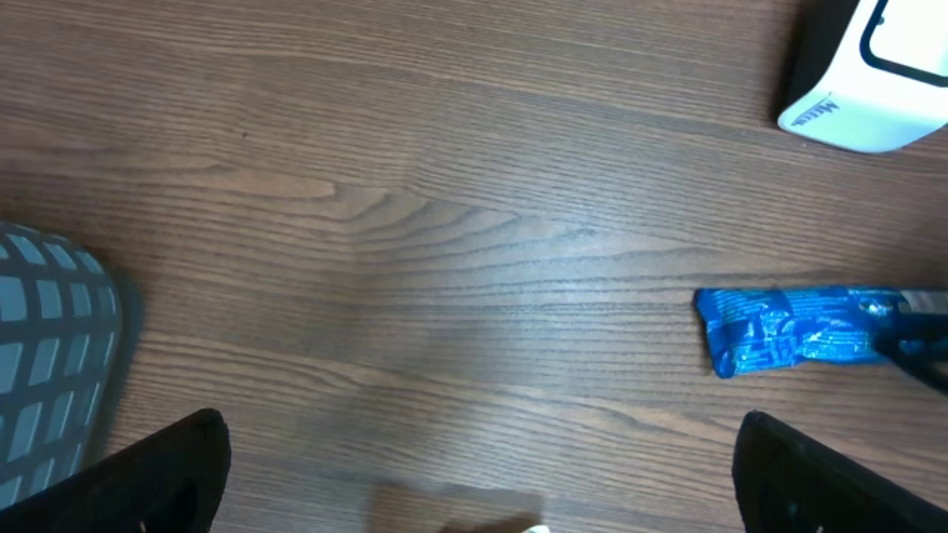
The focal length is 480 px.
Quick one: fingertip distance to the blue packet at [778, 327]? Give it in mm. Return JSON. Answer: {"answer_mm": 320}
